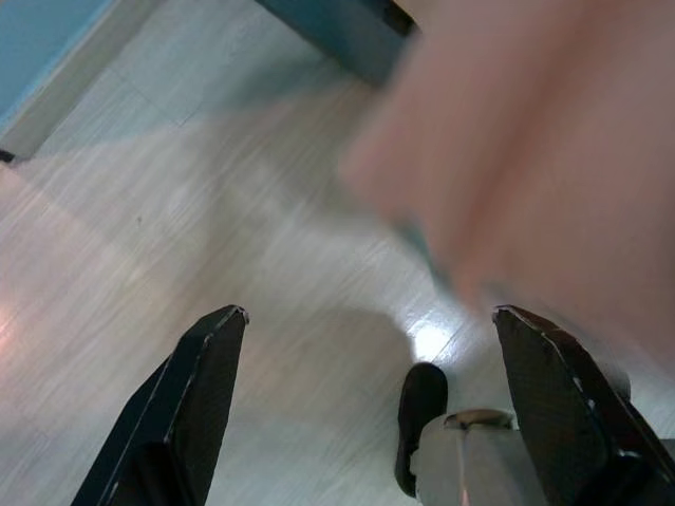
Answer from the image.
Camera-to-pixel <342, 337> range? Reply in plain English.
It's about 62.8 cm away.
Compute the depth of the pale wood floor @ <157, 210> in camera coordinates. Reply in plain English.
Around 65.7 cm.
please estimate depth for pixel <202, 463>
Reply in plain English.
Depth: 7.9 cm.
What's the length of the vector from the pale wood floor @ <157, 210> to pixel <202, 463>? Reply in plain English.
Just about 63.8 cm.
